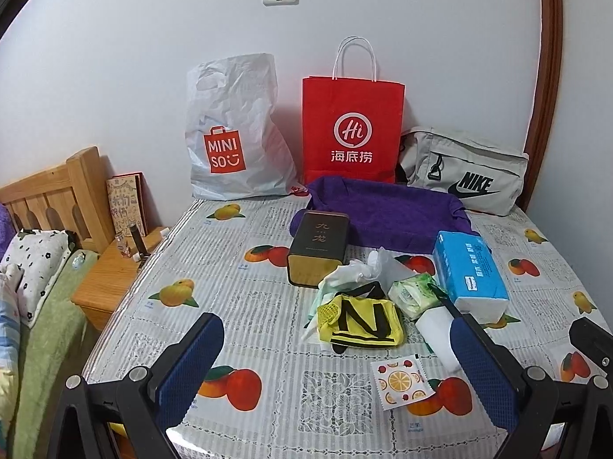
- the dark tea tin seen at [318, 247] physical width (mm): 79
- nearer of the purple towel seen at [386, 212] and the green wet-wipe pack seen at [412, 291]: green wet-wipe pack
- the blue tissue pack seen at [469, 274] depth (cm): 36
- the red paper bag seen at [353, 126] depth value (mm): 577
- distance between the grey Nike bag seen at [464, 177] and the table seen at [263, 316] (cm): 54
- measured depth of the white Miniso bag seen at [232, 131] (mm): 481
